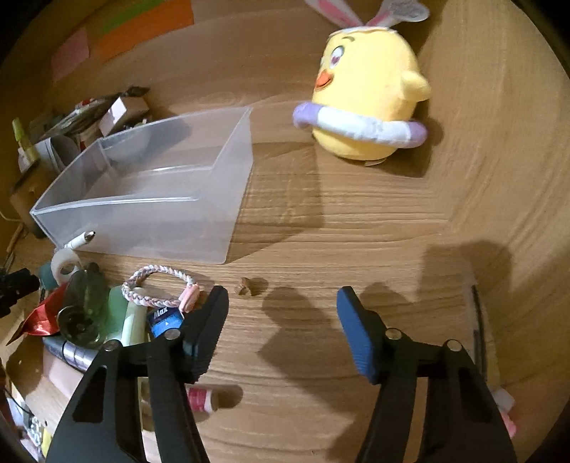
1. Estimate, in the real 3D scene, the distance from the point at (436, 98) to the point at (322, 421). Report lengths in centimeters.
31.5
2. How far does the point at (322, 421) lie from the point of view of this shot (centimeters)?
9.2
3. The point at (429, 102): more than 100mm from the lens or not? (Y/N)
Y
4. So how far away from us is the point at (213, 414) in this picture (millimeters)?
95
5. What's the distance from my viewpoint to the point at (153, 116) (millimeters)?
320
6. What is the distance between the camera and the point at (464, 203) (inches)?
6.2
